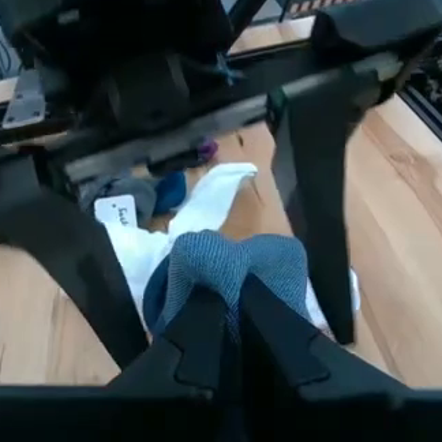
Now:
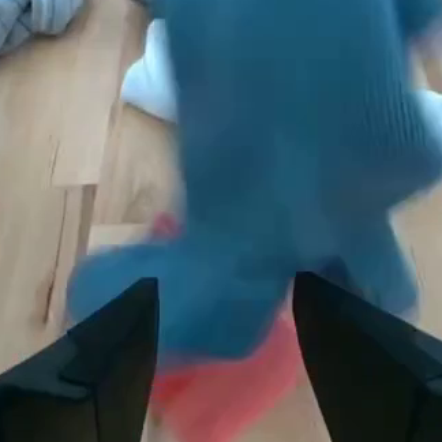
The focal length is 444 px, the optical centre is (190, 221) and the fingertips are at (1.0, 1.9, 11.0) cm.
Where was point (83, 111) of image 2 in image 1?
[27, 309]
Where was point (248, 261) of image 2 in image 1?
out of view
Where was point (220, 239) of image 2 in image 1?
out of view
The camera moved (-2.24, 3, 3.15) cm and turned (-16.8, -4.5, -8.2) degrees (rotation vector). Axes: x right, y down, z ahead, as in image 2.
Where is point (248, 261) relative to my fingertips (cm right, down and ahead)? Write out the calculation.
In image 1: out of view, so can't triangulate
Depth by eye ~ 11.3 cm
Right of the camera = (x - centre x) * depth / focal length = (248 - 190) * 11.3 / 444 = 1.5 cm
Down from the camera = (y - centre y) * depth / focal length = (261 - 221) * 11.3 / 444 = 1.0 cm
From the fingertips = (right, down, depth) - fingertips = (1.5, 1.0, 11.3) - (1.0, 1.9, 11.0) = (0.5, -0.9, 0.3) cm
Between the fingers? maybe
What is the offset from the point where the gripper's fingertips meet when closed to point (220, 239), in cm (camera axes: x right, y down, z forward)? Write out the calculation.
In image 1: out of view, so can't triangulate
Depth by eye ~ 11.4 cm
Right of the camera = (x - centre x) * depth / focal length = (220 - 190) * 11.4 / 444 = 0.8 cm
Down from the camera = (y - centre y) * depth / focal length = (239 - 221) * 11.4 / 444 = 0.5 cm
From the fingertips = (right, down, depth) - fingertips = (0.8, 0.5, 11.4) - (1.0, 1.9, 11.0) = (-0.2, -1.4, 0.4) cm
Between the fingers? maybe
